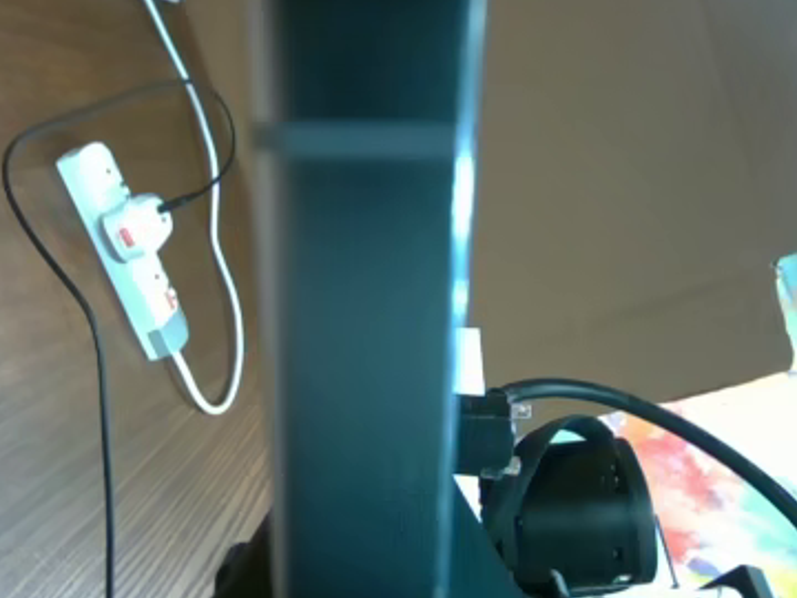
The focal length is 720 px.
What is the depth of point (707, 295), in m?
0.962
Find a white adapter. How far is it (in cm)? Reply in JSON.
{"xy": [127, 224], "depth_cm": 61.7}
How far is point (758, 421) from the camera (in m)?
2.503
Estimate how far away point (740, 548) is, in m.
2.391
